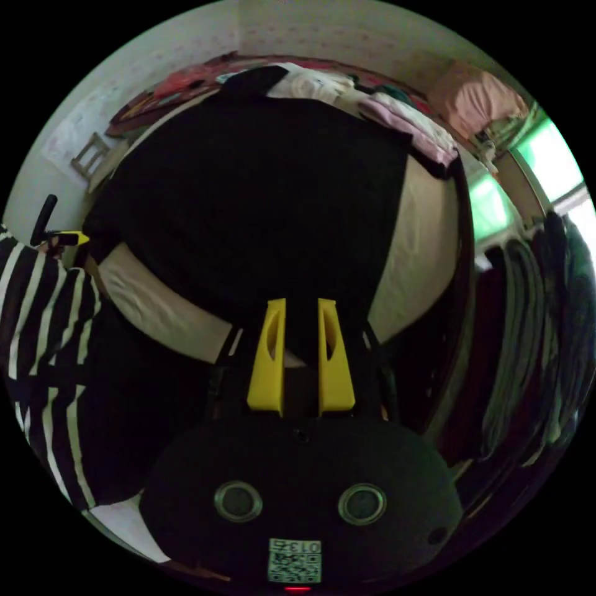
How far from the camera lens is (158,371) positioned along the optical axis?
0.833ft

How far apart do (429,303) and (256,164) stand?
44.9 cm

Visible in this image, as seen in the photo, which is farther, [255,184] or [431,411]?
[255,184]

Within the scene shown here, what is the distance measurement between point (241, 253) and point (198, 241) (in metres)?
0.09

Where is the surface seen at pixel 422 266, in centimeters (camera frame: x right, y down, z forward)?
(24.2, -7.4, 29.1)

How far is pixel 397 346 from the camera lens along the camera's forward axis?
0.28 metres

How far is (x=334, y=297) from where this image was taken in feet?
0.90

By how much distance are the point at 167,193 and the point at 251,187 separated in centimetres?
19.4

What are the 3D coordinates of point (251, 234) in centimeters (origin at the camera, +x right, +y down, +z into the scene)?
(-8.1, -11.7, 27.6)

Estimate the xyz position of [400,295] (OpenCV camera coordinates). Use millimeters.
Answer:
(179, -14, 282)

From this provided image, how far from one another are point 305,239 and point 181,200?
273 mm

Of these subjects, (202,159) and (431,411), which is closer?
(431,411)

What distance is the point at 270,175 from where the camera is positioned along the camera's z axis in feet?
0.95

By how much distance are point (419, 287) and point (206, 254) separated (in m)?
0.39

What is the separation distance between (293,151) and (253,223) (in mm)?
207

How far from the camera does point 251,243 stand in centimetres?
27.5

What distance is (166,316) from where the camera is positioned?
0.844 ft

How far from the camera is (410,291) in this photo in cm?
28.4

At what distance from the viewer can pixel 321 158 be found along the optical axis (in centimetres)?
30.2

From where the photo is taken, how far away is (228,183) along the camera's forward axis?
283 mm
